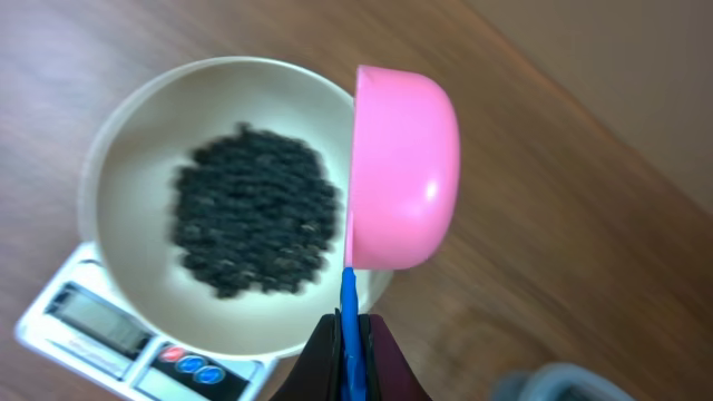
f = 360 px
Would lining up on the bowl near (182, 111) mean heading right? No.
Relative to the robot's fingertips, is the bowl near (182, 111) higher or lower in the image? Higher.
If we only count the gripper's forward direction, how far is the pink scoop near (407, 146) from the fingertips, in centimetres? 2.4 cm.
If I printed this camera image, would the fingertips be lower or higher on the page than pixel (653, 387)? Higher.
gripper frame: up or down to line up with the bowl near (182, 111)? Up.
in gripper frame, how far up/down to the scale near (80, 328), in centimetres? Down by 10.2 cm.
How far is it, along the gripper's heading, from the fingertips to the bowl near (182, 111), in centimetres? 14.6 cm.
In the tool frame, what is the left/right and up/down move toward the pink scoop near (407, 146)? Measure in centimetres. Right by 1.5 cm, up by 4.3 cm.
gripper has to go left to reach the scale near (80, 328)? Yes.
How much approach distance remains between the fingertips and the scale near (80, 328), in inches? 4.1 in.
